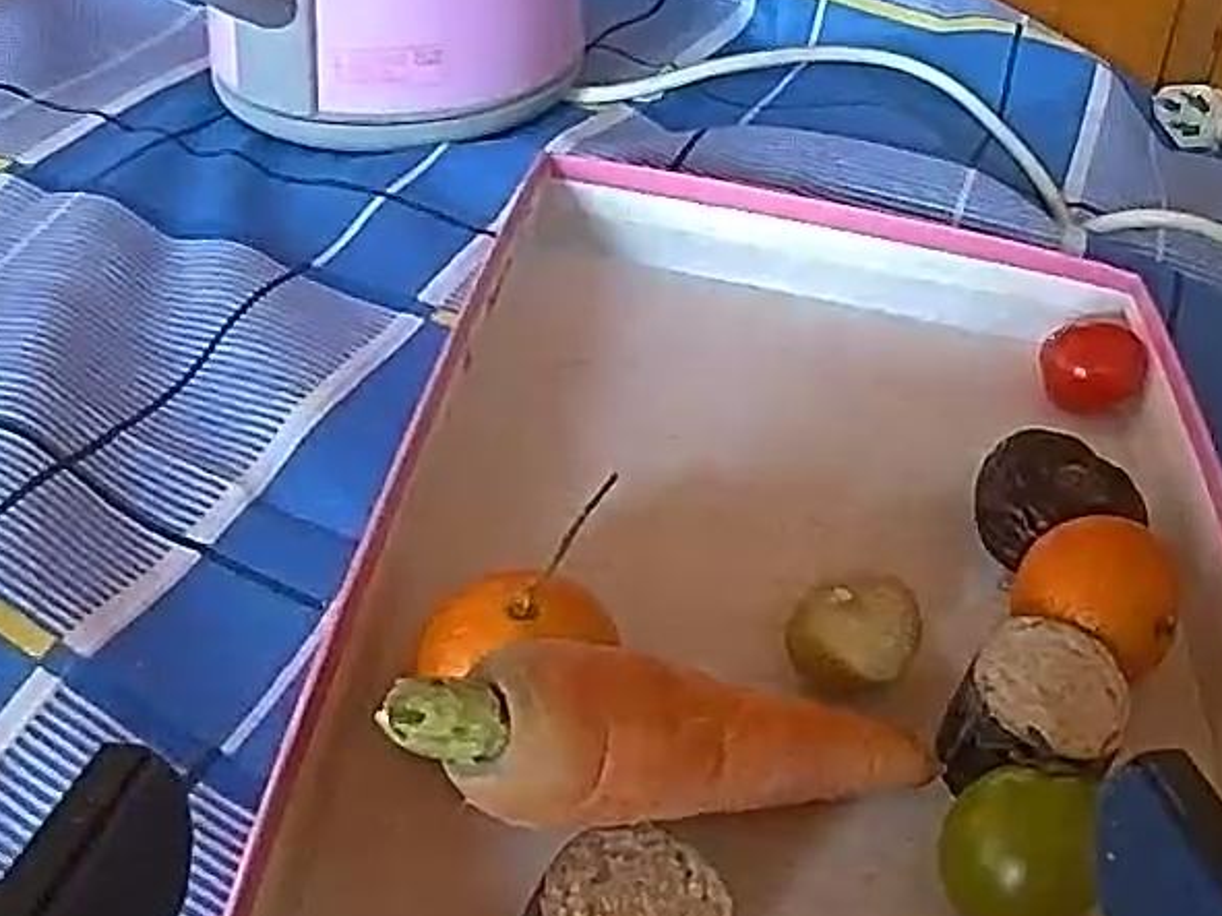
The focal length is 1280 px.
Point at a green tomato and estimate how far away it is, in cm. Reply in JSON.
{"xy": [1014, 857], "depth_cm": 19.8}
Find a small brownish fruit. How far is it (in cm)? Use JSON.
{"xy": [852, 629], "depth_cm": 24.4}
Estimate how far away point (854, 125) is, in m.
0.454
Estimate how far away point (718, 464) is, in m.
0.307
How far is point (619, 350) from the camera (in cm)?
33.9
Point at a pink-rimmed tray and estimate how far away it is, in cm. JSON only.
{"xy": [486, 329], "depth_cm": 31.7}
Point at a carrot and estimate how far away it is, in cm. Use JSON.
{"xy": [693, 733], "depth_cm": 19.2}
